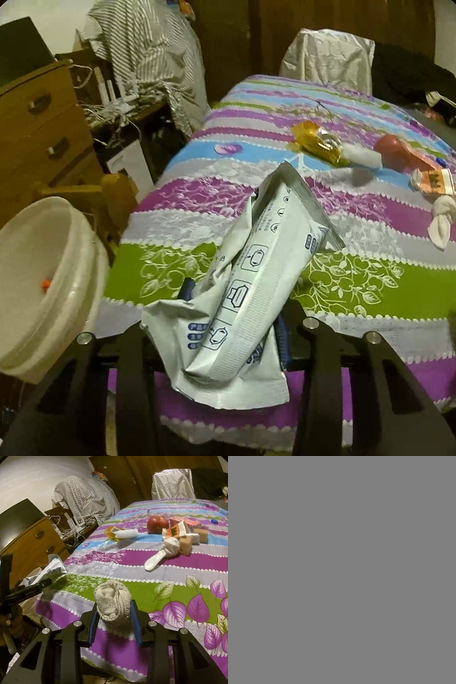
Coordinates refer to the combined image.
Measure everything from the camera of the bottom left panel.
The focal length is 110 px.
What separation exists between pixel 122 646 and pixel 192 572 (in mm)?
172

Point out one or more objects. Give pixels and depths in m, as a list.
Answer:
- yellow wrapper (110, 533): 0.397 m
- knotted white cloth (166, 551): 0.208 m
- orange carton (176, 528): 0.240 m
- balled cream knit cloth (112, 601): 0.099 m
- red apple (157, 523): 0.307 m

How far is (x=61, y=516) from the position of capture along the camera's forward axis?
4.310 feet

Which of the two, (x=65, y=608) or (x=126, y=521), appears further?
(x=126, y=521)

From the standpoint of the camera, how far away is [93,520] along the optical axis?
132.2cm

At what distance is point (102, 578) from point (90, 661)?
6.73 inches

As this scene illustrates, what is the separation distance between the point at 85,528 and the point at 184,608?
1368 mm

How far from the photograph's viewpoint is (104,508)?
1508 millimetres

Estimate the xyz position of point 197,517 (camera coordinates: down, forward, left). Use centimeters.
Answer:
(-26.2, 36.0, -40.6)

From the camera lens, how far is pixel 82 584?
0.253 m

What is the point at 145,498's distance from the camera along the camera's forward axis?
1713mm

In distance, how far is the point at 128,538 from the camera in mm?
335

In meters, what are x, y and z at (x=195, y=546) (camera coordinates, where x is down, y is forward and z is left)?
(-0.064, 0.217, -0.212)

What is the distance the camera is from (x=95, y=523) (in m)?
1.318

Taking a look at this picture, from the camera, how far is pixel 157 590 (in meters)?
0.165

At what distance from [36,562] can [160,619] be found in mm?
999

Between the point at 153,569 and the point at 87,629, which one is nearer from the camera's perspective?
the point at 87,629
